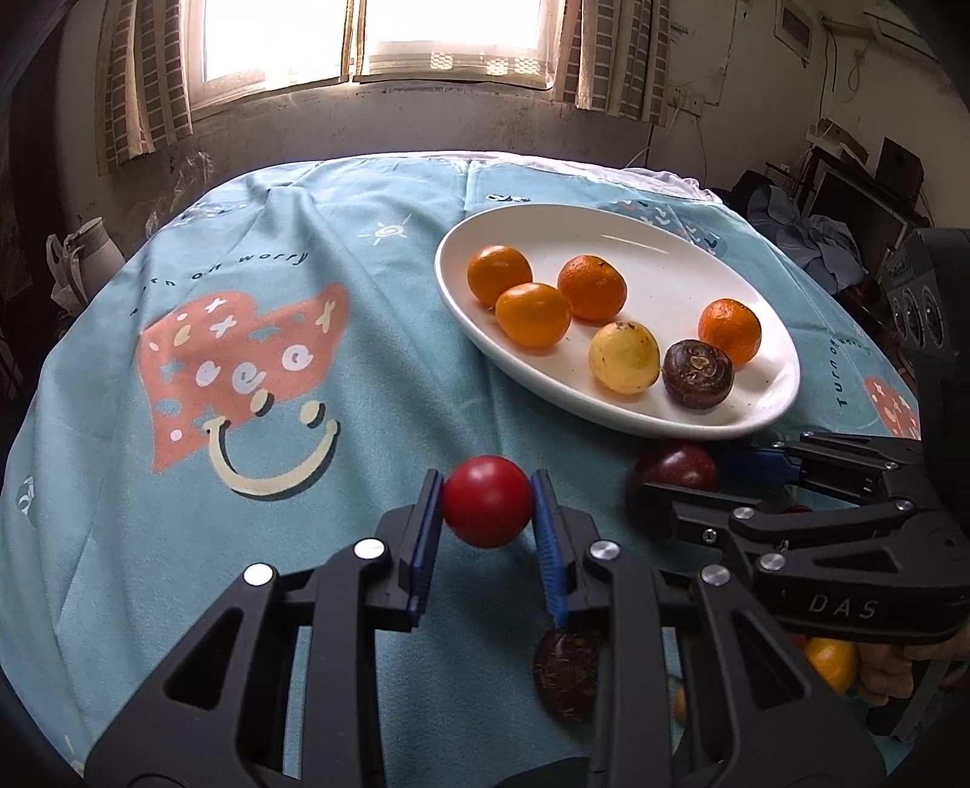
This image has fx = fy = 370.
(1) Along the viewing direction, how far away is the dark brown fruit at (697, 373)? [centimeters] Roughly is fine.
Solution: Its depth is about 17 centimeters.
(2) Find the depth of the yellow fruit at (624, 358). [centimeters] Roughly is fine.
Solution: It's roughly 16 centimeters from the lens.
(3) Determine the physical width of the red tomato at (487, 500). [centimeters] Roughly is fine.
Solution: 3 centimeters
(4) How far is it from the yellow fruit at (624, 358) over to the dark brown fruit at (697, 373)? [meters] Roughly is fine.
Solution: Just about 0.05 meters.
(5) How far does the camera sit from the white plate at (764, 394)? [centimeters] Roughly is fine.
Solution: Maybe 18 centimeters.
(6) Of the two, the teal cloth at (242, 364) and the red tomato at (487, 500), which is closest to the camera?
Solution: The red tomato is in front.
